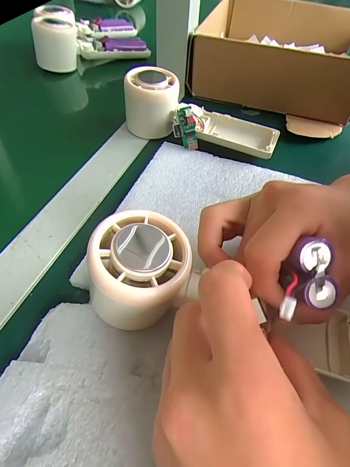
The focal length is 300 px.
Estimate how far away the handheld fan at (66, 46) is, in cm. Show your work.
Edges: (31, 28), (150, 56)
Real size: about 17.7 cm
Size in the image = sqrt((150 - 31)^2 + (56 - 28)^2) = 122 px
Depth = focal length * real size / size in the image = 300 * 17.7 / 122 = 43.5 cm
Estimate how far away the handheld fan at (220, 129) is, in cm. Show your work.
Edges: (125, 105), (279, 131)
Real size: about 15.9 cm
Size in the image = sqrt((279 - 125)^2 + (131 - 105)^2) = 156 px
Depth = focal length * real size / size in the image = 300 * 15.9 / 156 = 30.6 cm
